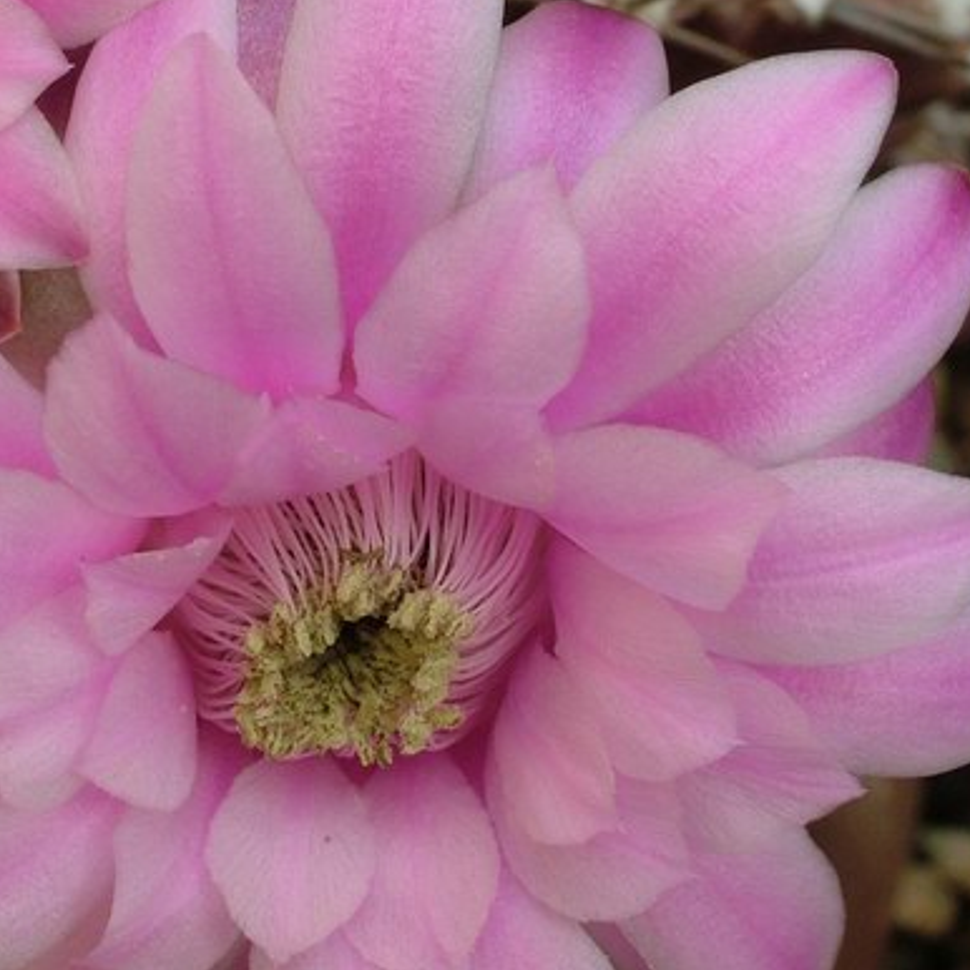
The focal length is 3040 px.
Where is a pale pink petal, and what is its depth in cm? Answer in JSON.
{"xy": [398, 38], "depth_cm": 13.5}
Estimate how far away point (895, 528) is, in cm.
13.4
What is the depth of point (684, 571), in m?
0.130
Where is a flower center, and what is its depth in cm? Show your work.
Position in the image: (363, 616)
Edge pixels: (199, 682), (539, 546)
Apparent size = sqrt((539 - 199)^2 + (682 - 546)^2) = 366 px
True size: about 1.7 cm
Depth = focal length * true size / apparent size = 3040 * 1.7 / 366 = 14.1 cm
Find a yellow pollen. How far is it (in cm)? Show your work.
Position in the image: (353, 667)
Edge pixels: (239, 724), (466, 611)
Apparent size = sqrt((466 - 239)^2 + (724 - 611)^2) = 254 px
True size: about 1.2 cm
Depth = focal length * true size / apparent size = 3040 * 1.2 / 254 = 14.4 cm
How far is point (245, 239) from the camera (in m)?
0.133
